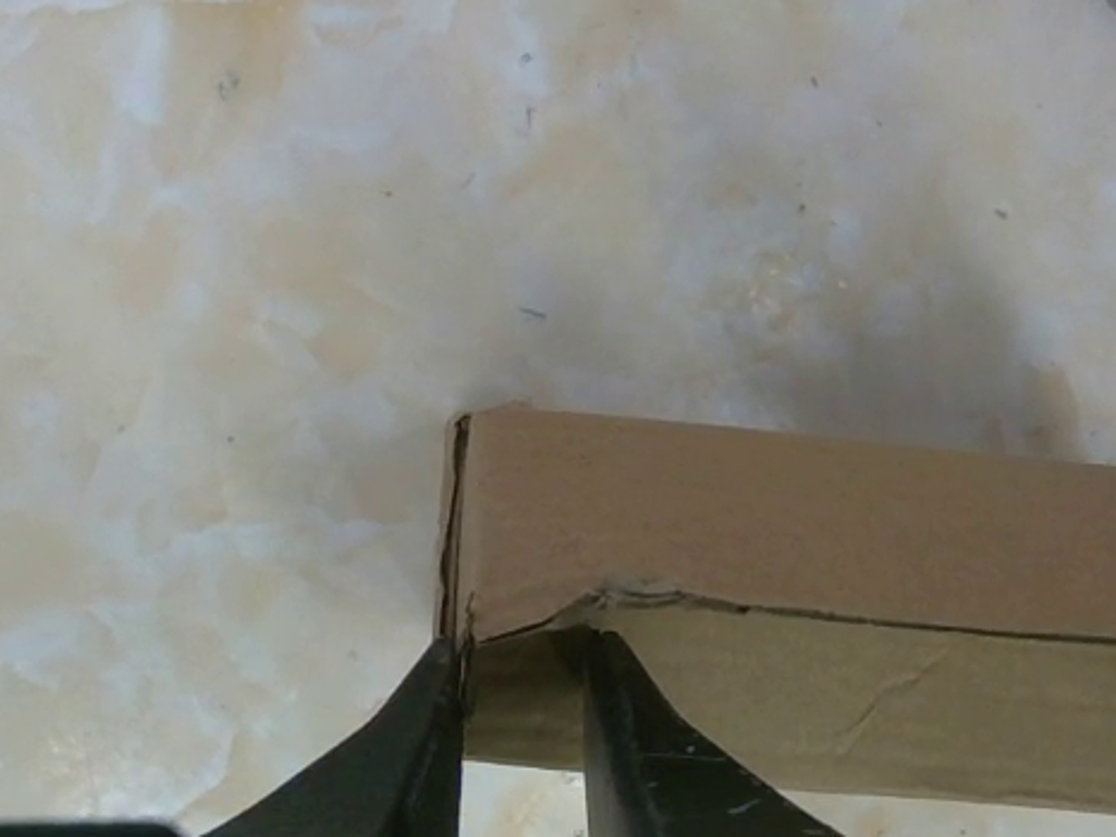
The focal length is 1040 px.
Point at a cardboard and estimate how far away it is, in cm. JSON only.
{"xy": [947, 625], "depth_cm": 13.2}
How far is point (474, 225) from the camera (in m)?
0.233
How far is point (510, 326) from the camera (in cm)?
23.6
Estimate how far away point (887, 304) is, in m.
0.242
